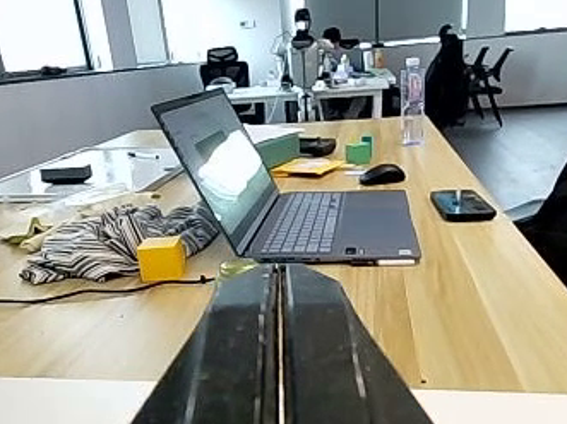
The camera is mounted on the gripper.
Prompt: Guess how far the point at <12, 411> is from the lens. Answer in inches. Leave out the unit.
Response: 16.2

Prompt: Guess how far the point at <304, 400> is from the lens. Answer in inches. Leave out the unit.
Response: 2.4

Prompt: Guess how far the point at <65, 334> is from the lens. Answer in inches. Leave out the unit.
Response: 22.2

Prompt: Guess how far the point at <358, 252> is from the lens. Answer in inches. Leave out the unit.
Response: 28.5

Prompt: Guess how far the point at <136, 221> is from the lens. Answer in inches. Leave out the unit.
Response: 31.8

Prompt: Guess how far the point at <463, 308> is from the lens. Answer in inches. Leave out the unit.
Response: 22.2

